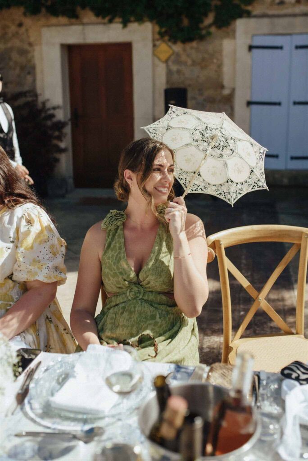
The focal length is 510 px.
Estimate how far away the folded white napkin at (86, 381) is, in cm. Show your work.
Edge pixels: (119, 349), (74, 414)
Actual span ≈ 19.8 cm
Span in the image = sqrt((119 - 74)^2 + (414 - 349)^2) = 79 px
Depth = focal length * actual span / span in the image = 510 * 19.8 / 79 = 127.8 cm
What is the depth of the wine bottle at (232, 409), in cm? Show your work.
Edge pixels: (251, 356), (219, 455)
Actual span ≈ 20.3 cm
Span in the image = sqrt((251 - 219)^2 + (455 - 356)^2) = 104 px
Depth = focal length * actual span / span in the image = 510 * 20.3 / 104 = 99.5 cm
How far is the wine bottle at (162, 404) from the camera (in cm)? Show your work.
Edge pixels: (162, 375), (157, 442)
Actual span ≈ 13.1 cm
Span in the image = sqrt((162 - 157)^2 + (442 - 375)^2) = 67 px
Depth = focal length * actual span / span in the image = 510 * 13.1 / 67 = 99.7 cm
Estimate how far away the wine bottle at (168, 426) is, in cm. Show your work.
Edge pixels: (176, 395), (161, 446)
Actual span ≈ 9.2 cm
Span in the image = sqrt((176 - 161)^2 + (446 - 395)^2) = 53 px
Depth = focal length * actual span / span in the image = 510 * 9.2 / 53 = 88.5 cm
